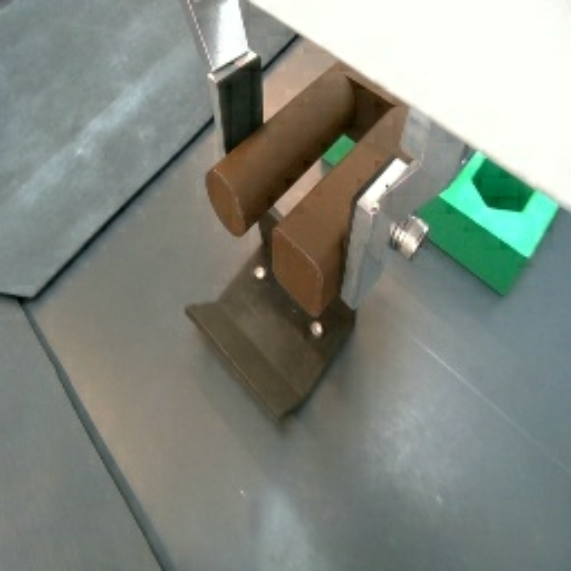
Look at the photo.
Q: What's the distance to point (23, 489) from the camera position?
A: 266 mm.
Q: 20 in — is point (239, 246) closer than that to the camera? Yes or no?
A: Yes.
